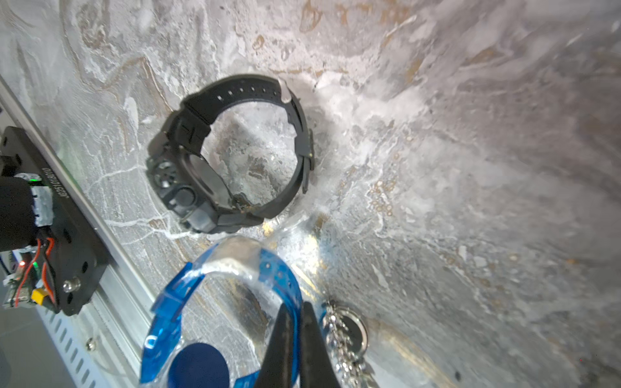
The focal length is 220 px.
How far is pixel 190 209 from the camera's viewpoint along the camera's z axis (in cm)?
9.5

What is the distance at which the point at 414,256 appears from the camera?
0.347 ft

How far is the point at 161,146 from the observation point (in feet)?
0.333

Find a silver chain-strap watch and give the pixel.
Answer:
(346, 332)

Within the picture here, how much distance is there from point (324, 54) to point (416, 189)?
8.5 cm

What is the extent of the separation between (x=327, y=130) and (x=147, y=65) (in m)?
0.156

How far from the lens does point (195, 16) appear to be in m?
0.155

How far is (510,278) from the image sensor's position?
93 mm

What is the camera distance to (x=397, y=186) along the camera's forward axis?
109 mm

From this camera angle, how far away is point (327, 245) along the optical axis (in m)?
0.121

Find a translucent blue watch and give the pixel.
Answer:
(168, 302)

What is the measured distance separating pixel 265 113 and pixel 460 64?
0.336 feet

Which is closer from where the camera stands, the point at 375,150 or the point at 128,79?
the point at 375,150

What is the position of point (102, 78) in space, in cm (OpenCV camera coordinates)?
(-17.2, -9.3, 19.1)

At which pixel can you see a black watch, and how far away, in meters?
(187, 181), 0.095 meters

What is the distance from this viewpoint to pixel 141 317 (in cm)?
17.1

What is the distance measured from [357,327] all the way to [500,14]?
0.493ft

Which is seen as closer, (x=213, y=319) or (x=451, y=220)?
(x=451, y=220)

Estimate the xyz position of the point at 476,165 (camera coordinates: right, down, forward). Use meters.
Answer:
(0.081, -0.011, 0.098)

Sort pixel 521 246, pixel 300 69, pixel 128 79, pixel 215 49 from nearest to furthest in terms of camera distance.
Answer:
pixel 521 246 → pixel 300 69 → pixel 215 49 → pixel 128 79
